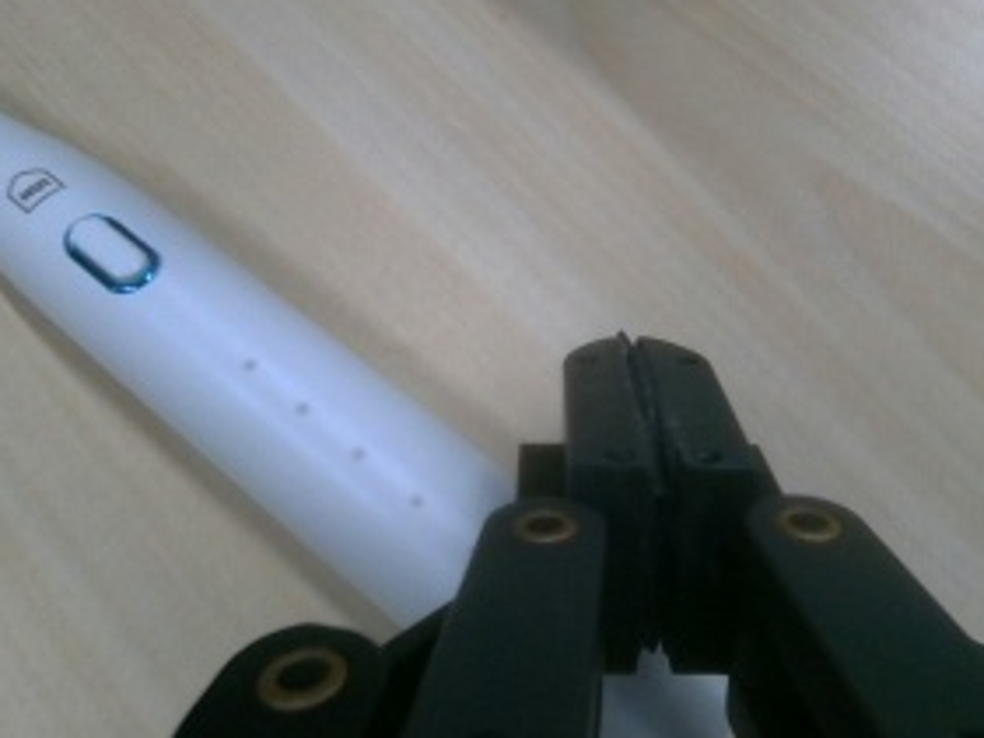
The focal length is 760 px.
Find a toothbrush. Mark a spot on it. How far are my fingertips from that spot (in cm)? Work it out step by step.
Where the fingertips would meet: at (619, 393), depth ≈ 11.2 cm
Toothbrush: at (365, 477), depth ≈ 9.2 cm
Ahead = object depth - fingertip depth = 9.2 - 11.2 = -2.0 cm
Right of the fingertips ≈ -3.2 cm
Down from the fingertips ≈ 0.9 cm
Distance = √(ahead² + right² + down²) = √((-2.0)² + (-3.2)² + 0.9²) = 3.9 cm
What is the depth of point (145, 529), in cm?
12.2
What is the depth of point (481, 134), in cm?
15.2
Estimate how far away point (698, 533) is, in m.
0.076
